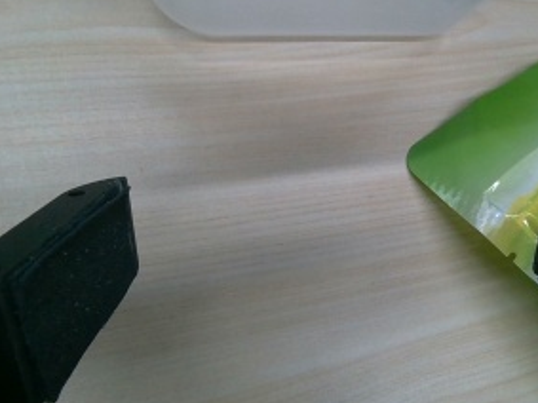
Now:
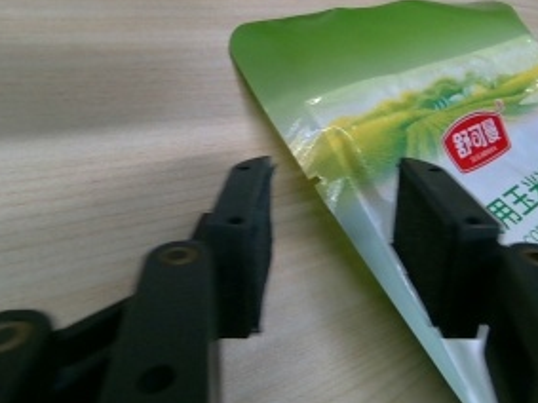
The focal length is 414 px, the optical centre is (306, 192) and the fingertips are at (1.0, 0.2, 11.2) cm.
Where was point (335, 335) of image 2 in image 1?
[499, 330]
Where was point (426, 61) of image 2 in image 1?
out of view
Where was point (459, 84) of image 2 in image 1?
out of view
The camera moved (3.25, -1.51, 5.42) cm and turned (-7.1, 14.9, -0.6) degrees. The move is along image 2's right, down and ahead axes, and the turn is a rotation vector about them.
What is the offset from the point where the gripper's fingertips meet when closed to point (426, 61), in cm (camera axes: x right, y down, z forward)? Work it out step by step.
Match in image 1: out of view, so can't triangulate
Estimated depth ≈ 16.3 cm
Right of the camera = (x - centre x) × depth / focal length = (426 - 306) × 16.3 / 414 = 4.7 cm
Down from the camera = (y - centre y) × depth / focal length = (61 - 192) × 16.3 / 414 = -5.2 cm
From the fingertips = (right, down, depth) - fingertips = (4.7, -5.2, 16.3) - (1.0, 0.2, 11.2) = (3.7, -5.4, 5.1) cm
Would the fingertips close on that exact spot? no
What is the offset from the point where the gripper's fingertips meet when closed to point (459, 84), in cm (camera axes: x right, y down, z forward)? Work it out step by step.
Match in image 1: out of view, so can't triangulate
Estimated depth ≈ 16.7 cm
Right of the camera = (x - centre x) × depth / focal length = (459 - 306) × 16.7 / 414 = 6.2 cm
Down from the camera = (y - centre y) × depth / focal length = (84 - 192) × 16.7 / 414 = -4.4 cm
From the fingertips = (right, down, depth) - fingertips = (6.2, -4.4, 16.7) - (1.0, 0.2, 11.2) = (5.2, -4.6, 5.5) cm
Would the fingertips close on that exact spot? no
